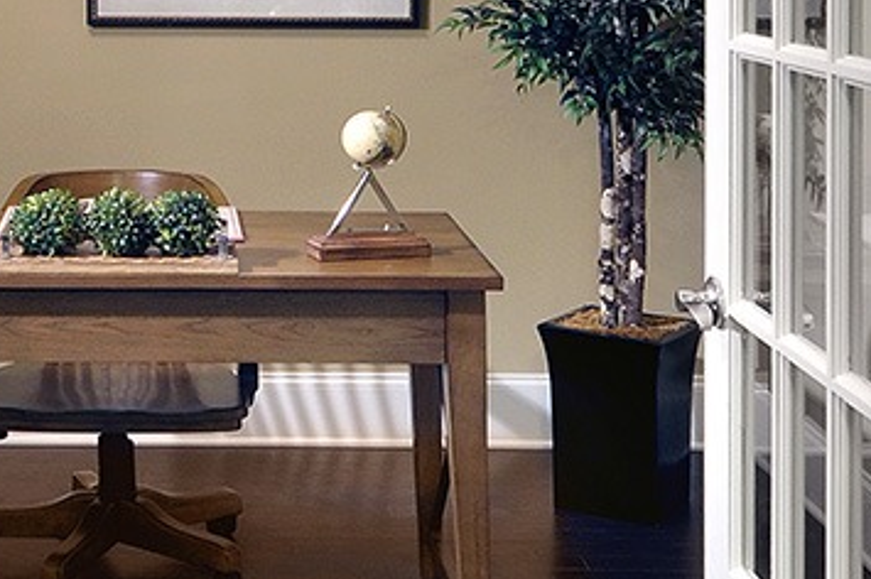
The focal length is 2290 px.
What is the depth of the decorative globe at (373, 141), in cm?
431.2
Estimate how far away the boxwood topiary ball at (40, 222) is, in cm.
421.1
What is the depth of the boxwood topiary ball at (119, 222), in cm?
420.7
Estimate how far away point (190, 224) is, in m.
4.223
